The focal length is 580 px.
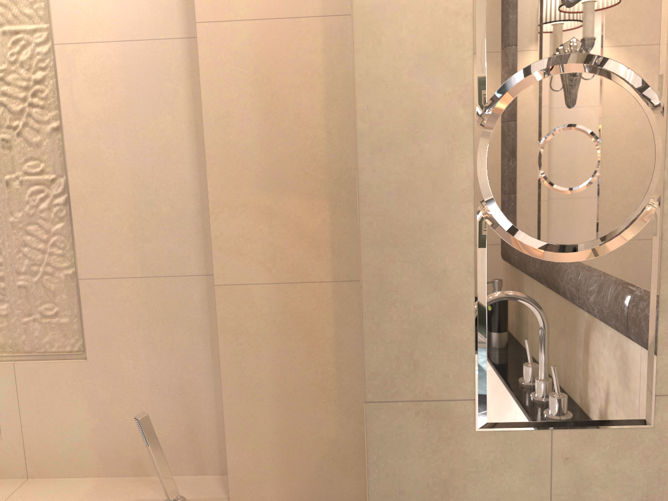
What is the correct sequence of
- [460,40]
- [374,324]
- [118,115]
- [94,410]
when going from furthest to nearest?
[94,410] → [118,115] → [374,324] → [460,40]

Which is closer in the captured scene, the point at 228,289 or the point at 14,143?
the point at 228,289

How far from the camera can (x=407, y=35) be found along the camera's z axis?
64cm

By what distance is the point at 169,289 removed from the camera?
1.63 metres

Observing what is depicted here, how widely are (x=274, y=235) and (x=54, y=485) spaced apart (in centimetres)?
101

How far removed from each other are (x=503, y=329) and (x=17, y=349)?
154 centimetres

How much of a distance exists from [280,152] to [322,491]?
90 centimetres

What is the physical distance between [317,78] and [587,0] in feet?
2.75

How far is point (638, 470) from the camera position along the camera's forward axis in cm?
70

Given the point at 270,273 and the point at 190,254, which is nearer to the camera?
the point at 270,273

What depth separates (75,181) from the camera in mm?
1597

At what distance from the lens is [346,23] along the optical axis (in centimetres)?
137

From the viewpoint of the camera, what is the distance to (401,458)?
0.71 meters

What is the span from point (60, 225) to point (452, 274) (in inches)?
52.5

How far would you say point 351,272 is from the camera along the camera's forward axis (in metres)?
1.45

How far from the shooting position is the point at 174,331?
5.41 ft

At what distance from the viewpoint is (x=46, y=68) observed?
5.19 ft

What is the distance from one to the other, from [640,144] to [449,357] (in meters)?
0.32

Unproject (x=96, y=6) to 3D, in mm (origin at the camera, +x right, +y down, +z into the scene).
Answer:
(-628, -644, 1528)

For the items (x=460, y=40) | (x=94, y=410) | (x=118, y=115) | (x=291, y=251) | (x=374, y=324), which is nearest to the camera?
(x=460, y=40)

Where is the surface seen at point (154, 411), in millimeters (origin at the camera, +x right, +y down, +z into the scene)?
(-522, 468, 1685)

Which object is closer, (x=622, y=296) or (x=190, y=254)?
(x=622, y=296)

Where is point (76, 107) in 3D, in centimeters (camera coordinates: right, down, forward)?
(-70, -39, 157)
